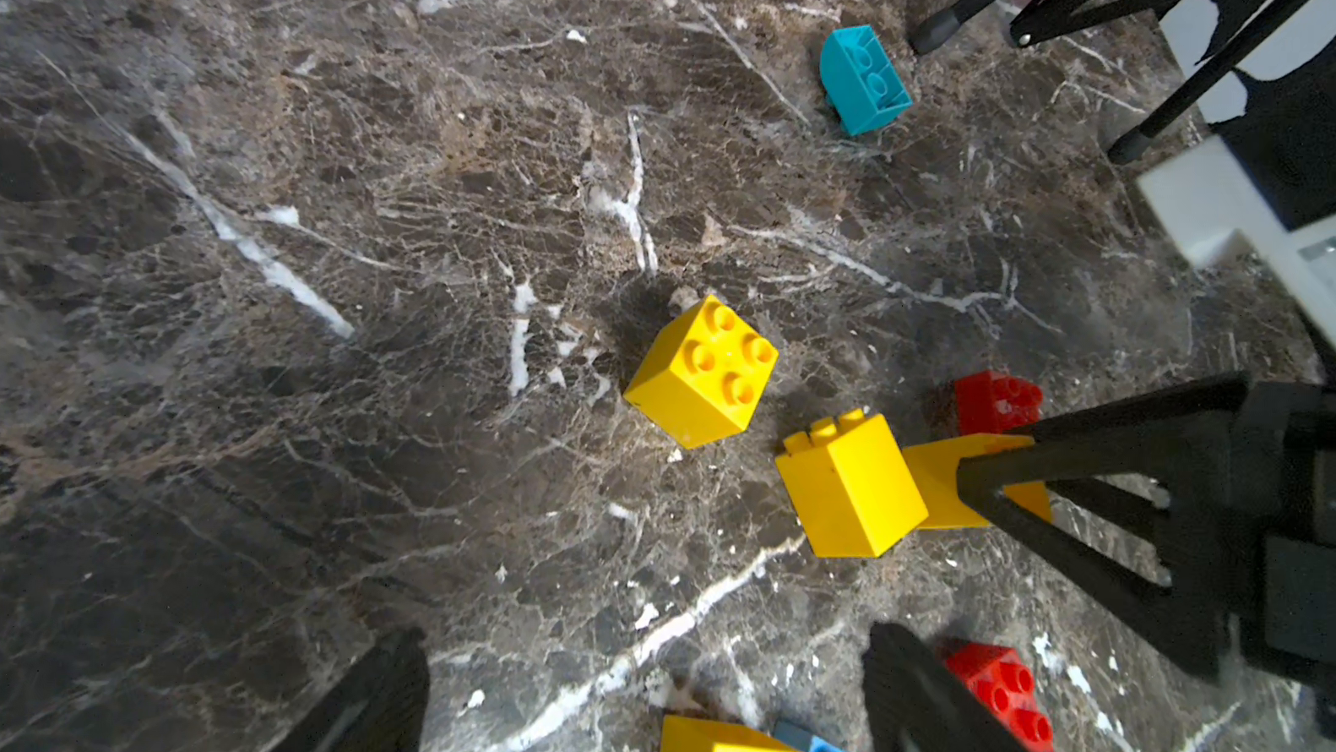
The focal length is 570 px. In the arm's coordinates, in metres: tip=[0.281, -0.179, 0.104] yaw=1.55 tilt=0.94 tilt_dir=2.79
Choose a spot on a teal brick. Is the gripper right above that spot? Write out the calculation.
Teal brick: pixel (863, 80)
Where the gripper would land: (514, 619)
Offset right in the picture ≈ 0.158 m
Offset up in the picture ≈ 0.237 m
Picture right, in the arm's axes = (cos(yaw), sin(yaw)) = (cos(1.55), sin(1.55)) = (0.021, 1.000)
Picture up, in the arm's axes = (-sin(yaw), cos(yaw)) = (-1.000, 0.021)
Move = offset right * picture right + offset up * picture up = 0.158 * (0.021, 1.000) + 0.237 * (-1.000, 0.021) = (-0.234, 0.163) m
New position = tip + move = (0.281, -0.179) + (-0.234, 0.163) = (0.047, -0.016) m
Distance to move = sqrt((-0.234)^2 + 0.163^2) = 0.285 m
Lined up (within 0.02 m)? 0.285 >= 0.02, so no
